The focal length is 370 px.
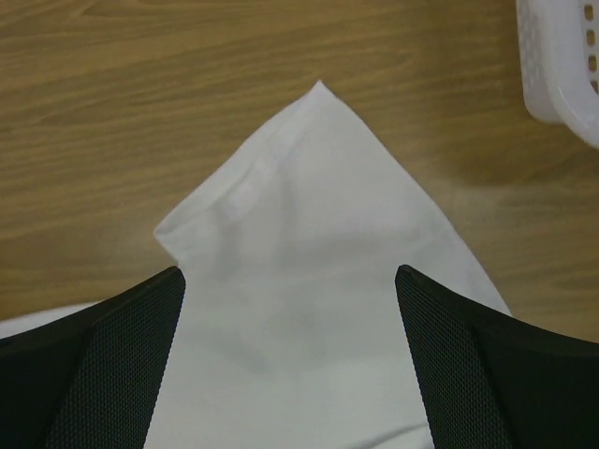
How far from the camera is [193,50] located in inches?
10.28

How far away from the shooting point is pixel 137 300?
4.28 inches

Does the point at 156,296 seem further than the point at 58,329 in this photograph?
Yes

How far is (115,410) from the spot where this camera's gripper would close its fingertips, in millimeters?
74

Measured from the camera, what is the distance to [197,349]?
26.9 cm

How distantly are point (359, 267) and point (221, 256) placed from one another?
0.099m

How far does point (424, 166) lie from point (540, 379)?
0.204 meters

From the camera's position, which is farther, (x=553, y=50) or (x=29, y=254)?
(x=29, y=254)

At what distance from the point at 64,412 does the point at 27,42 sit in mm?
310

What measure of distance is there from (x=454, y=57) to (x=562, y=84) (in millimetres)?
116

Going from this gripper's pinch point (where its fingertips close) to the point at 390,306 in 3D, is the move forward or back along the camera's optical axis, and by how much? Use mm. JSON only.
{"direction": "forward", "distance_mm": 104}

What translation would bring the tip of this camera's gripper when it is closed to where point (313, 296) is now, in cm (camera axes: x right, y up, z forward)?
(1.4, -2.9, 10.9)

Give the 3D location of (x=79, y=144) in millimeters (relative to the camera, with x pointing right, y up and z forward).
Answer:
(-168, 62, 273)

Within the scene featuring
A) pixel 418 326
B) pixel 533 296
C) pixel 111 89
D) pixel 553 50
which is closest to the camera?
pixel 418 326

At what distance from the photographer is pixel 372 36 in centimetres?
24.8

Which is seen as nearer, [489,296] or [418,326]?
[418,326]

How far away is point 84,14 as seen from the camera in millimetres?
269

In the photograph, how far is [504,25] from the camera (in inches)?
9.38

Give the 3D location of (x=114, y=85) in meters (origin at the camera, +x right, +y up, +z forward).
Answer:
(-0.138, 0.104, 0.269)

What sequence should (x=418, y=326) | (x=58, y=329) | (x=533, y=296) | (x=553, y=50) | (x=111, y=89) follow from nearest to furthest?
(x=58, y=329) < (x=418, y=326) < (x=553, y=50) < (x=533, y=296) < (x=111, y=89)

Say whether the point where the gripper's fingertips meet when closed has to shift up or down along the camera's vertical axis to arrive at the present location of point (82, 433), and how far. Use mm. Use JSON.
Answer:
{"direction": "down", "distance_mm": 27}

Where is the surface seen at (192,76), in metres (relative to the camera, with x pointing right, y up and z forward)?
(-0.079, 0.108, 0.262)

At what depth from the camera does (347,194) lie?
0.253 meters

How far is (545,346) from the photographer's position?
0.223ft

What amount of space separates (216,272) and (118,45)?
182mm

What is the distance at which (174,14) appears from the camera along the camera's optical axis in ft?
0.859

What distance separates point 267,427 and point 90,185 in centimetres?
22.1
